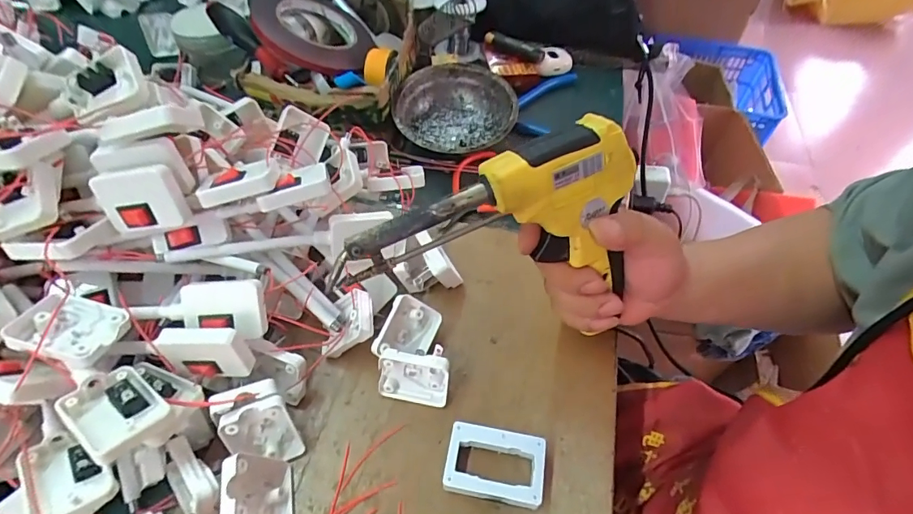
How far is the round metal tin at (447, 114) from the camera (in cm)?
49.2
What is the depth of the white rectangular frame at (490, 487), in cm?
29.1
